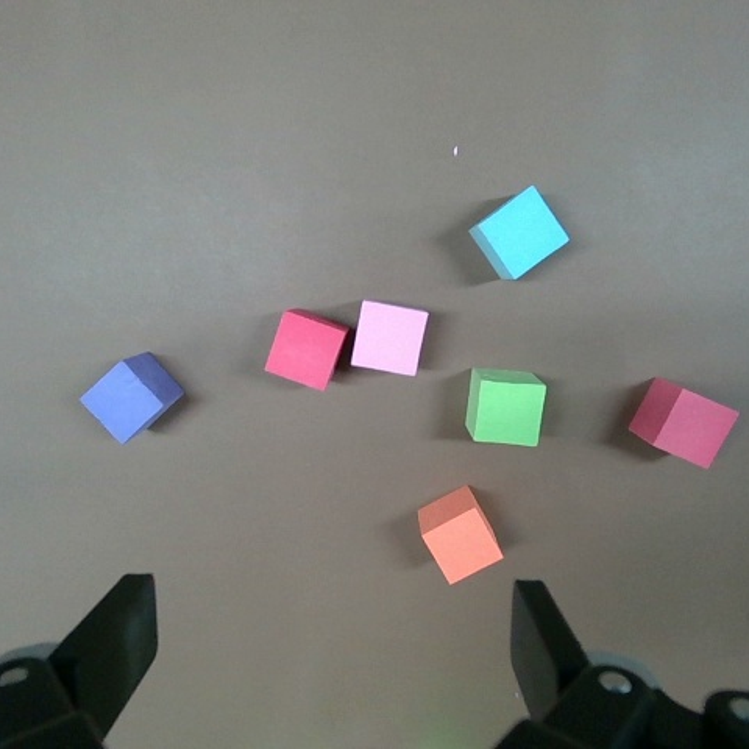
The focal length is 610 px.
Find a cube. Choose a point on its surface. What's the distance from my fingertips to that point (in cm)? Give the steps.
Where the fingertips would meet: pixel (335, 609), depth ≈ 16.4 cm
Cube: pixel (674, 420), depth ≈ 56.1 cm
Ahead = object depth - fingertip depth = 56.1 - 16.4 = 39.7 cm
Right of the fingertips ≈ 29.2 cm
Down from the fingertips ≈ -2.6 cm
Total distance = √(ahead² + right² + down²) = √(39.7² + 29.2² + (-2.6)²) = 49.4 cm
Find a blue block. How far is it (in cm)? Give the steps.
Location: (518, 234)
Edges: (487, 257), (551, 212)
Apparent size = √((551 - 487)² + (257 - 212)²) = 78 px
Real size ≈ 6.7 cm
Depth = focal length × real size / apparent size = 610 × 6.7 / 78 = 52.4 cm
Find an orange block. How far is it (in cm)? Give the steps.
Location: (456, 531)
Edges: (440, 499), (476, 572)
Apparent size = √((476 - 440)² + (572 - 499)²) = 81 px
Real size ≈ 7.9 cm
Depth = focal length × real size / apparent size = 610 × 7.9 / 81 = 59.5 cm
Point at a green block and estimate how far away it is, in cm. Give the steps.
Location: (504, 398)
Edges: (469, 403), (542, 411)
Apparent size = √((542 - 469)² + (411 - 403)²) = 73 px
Real size ≈ 6.7 cm
Depth = focal length × real size / apparent size = 610 × 6.7 / 73 = 56.0 cm
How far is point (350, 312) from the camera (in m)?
0.61
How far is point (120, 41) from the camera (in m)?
0.57
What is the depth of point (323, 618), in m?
0.67
